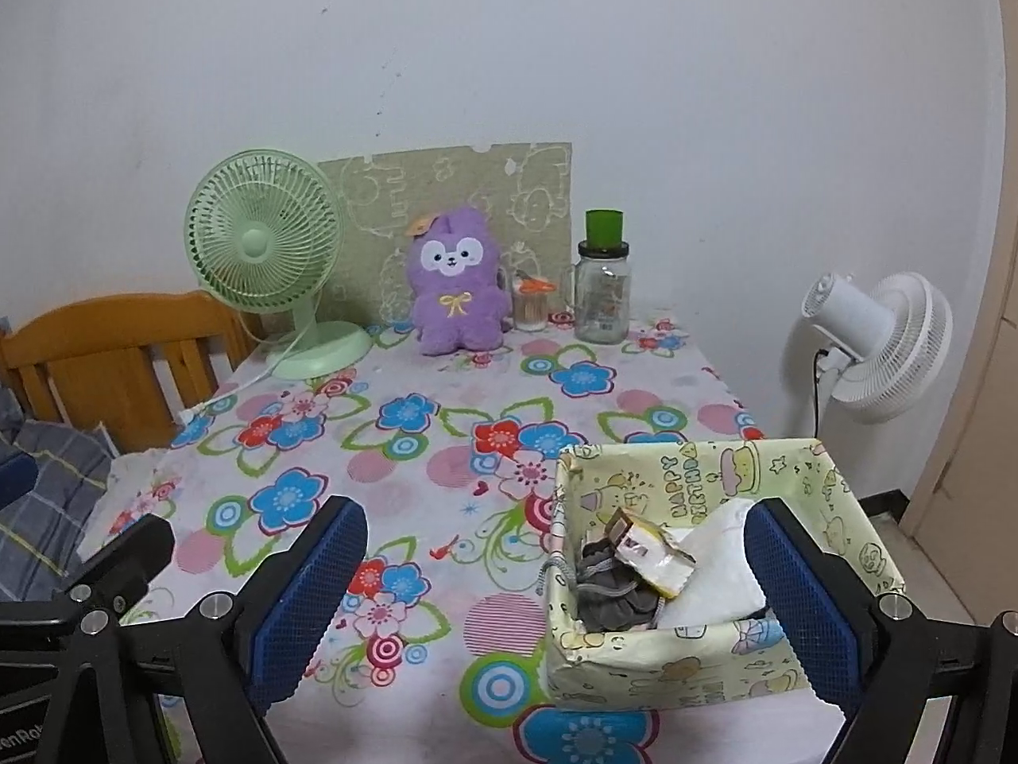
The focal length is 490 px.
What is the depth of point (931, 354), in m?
0.615
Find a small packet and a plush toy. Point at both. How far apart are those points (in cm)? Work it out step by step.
Small packet: pixel (639, 541), depth: about 26.2 cm
Plush toy: pixel (458, 308), depth: about 68.0 cm
Difference in the image plane: about 25.7 cm
Depth difference = 68.0 - 26.2 = 41.8 cm
Straight-line distance = sqrt(difference in the image plane^2 + depth difference^2) = sqrt(25.7^2 + 41.8^2) = 49.1 cm
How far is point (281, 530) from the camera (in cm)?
38.4
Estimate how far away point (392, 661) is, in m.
0.280
